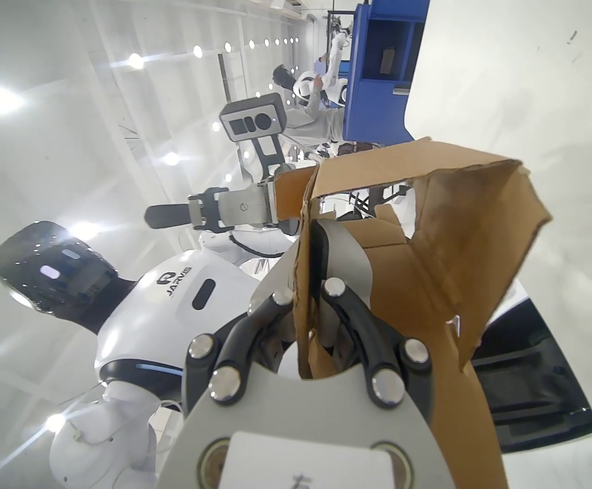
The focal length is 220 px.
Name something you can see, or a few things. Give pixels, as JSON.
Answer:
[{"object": "carton", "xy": [463, 259]}]

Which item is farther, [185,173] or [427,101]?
[185,173]

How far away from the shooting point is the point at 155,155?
12.921 feet

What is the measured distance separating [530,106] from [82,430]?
68.7 centimetres

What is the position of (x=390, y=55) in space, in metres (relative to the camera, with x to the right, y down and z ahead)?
(0.433, -0.904, 1.061)

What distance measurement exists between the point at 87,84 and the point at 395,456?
15.605 feet

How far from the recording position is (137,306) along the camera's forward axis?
0.392 metres

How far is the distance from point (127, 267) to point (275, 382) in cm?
467.8

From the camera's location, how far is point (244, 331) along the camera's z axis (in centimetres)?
7.5

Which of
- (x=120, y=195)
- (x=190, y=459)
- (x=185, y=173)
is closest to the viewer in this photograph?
(x=190, y=459)

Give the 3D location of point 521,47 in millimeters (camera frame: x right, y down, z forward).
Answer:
(254, -223, 232)

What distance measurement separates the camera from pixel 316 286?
0.364 feet

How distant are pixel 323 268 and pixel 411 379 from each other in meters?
0.054

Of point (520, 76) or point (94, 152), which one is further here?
point (94, 152)

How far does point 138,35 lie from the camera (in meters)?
3.339

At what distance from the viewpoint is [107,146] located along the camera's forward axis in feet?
10.545

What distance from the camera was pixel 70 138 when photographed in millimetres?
2773

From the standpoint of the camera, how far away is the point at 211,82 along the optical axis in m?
4.901
